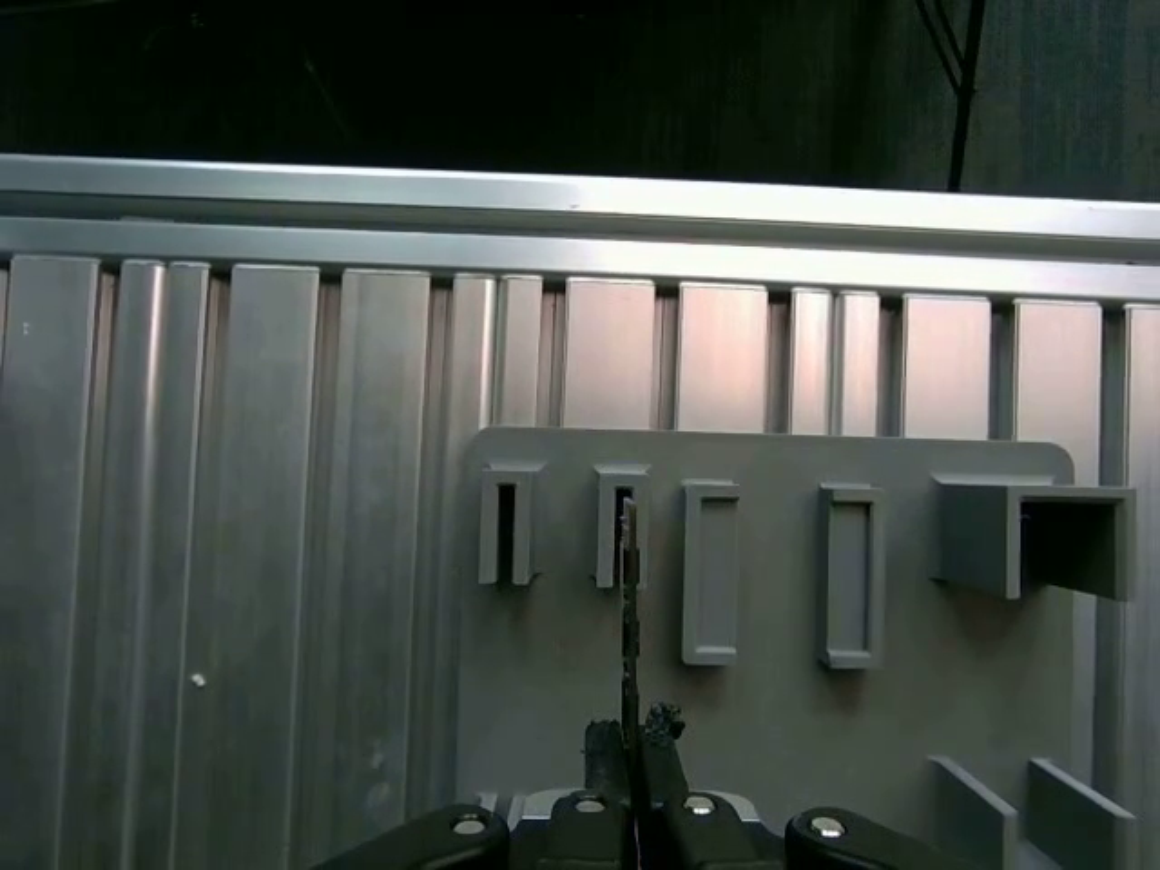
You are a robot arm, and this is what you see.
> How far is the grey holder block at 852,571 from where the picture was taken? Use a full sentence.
The range from the camera to the grey holder block at 852,571 is 234mm.
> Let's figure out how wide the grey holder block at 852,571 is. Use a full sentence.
The width of the grey holder block at 852,571 is 20mm.
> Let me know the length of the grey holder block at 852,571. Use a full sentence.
The real-world length of the grey holder block at 852,571 comes to approximately 59mm.
